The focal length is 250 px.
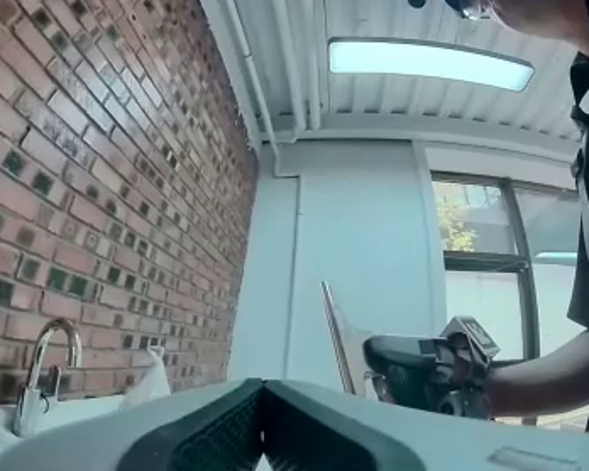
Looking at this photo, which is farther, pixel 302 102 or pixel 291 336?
pixel 302 102

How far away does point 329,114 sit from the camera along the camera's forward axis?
6.924 feet

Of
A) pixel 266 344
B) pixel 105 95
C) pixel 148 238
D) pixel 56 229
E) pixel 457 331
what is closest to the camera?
pixel 457 331

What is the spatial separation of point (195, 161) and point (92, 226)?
1.987 feet

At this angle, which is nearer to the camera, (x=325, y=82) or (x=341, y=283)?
(x=341, y=283)

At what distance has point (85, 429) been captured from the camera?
1.89 inches

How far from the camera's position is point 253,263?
1.76 m

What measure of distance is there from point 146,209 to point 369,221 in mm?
1484

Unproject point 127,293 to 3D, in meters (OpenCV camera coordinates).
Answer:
(-0.496, 0.172, 0.653)

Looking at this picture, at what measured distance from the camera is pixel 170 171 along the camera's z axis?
0.86 m

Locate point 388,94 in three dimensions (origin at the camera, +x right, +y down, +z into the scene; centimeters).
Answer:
(76.3, -112.1, 189.9)

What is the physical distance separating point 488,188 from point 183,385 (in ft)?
9.43

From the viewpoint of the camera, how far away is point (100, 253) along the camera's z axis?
55.0 centimetres

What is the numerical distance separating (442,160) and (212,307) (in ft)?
7.20

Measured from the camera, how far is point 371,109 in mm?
2056

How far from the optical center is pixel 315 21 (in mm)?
1357

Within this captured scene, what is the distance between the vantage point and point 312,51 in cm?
136.9

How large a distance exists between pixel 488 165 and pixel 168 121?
99.76 inches

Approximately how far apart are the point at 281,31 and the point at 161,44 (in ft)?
2.65

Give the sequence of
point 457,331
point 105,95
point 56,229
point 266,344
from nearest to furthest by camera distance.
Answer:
point 457,331, point 56,229, point 105,95, point 266,344

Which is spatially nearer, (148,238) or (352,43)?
(148,238)

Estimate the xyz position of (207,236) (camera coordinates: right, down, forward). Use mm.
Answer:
(-419, 0, 1186)

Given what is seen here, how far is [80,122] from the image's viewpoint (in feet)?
1.51
